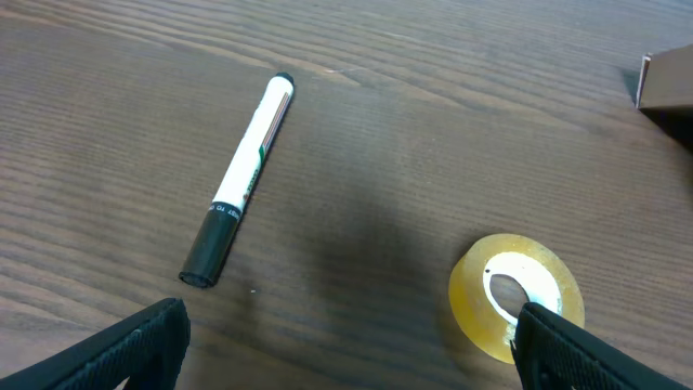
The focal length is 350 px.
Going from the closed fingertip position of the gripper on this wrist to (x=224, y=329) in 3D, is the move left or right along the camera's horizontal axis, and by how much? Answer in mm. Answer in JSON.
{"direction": "left", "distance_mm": 53}

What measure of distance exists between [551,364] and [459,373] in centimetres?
8.4

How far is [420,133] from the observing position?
22.6 centimetres

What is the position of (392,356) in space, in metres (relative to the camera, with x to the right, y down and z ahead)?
(0.019, 0.070, 0.153)

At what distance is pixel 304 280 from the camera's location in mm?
168

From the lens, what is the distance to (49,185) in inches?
7.15

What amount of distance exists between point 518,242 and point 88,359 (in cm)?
16.7

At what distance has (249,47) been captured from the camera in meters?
0.257

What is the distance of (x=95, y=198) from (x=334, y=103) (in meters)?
0.147

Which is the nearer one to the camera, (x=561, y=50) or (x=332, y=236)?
(x=332, y=236)

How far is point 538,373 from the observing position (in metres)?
0.083

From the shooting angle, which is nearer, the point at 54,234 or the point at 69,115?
the point at 54,234

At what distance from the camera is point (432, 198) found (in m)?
0.200

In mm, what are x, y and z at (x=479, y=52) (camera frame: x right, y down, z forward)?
(105, -115, 280)

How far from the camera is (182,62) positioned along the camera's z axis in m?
0.242

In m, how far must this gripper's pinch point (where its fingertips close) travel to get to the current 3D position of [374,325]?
0.070

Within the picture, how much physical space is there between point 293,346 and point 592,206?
18.8cm

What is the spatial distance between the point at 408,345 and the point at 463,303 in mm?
31

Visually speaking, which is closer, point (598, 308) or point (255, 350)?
point (255, 350)

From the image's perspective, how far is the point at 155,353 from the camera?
81mm

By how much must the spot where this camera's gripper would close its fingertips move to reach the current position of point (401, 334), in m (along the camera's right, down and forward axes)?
(0.025, 0.029, 0.063)

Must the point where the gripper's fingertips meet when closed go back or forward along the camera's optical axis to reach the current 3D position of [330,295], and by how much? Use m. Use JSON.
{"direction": "forward", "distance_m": 0.070}

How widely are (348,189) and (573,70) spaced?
0.220 metres

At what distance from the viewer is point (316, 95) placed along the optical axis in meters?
0.236

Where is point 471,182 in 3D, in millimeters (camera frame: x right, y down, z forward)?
(73, -8, 209)

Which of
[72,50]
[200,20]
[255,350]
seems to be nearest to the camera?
[255,350]

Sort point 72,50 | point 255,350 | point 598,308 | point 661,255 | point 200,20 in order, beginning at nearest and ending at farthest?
point 255,350 → point 598,308 → point 661,255 → point 72,50 → point 200,20
